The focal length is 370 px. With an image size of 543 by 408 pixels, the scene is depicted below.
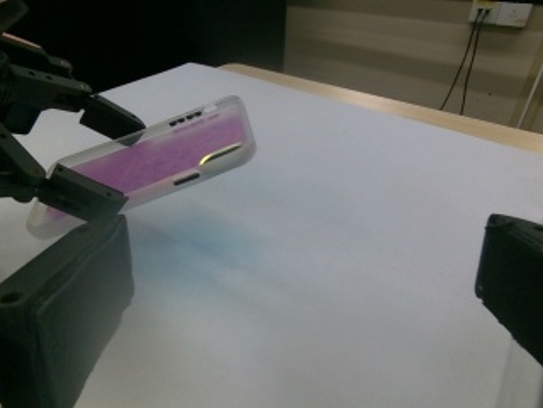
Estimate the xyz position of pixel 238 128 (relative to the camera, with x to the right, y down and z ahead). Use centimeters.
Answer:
(-2.1, -4.7, 23.1)

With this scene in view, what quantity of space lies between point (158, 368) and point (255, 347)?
54mm

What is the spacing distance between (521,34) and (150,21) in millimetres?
1229

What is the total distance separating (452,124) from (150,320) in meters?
0.430

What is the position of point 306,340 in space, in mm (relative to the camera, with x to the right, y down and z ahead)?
(20, 78, 211)

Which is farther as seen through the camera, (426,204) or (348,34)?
(348,34)

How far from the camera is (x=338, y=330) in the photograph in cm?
21.6

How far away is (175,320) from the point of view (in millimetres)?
226

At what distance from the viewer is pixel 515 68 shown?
1263mm

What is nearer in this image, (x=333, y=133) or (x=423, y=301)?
(x=423, y=301)

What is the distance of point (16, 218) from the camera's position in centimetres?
31.0

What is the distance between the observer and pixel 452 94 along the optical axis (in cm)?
140.5

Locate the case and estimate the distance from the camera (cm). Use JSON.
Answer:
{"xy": [156, 157], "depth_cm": 23.7}

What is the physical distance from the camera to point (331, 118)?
446mm

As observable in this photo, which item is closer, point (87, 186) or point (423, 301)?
point (87, 186)

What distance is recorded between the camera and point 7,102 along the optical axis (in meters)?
0.218

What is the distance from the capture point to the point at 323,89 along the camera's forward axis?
0.591 metres

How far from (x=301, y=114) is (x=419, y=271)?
0.881 ft
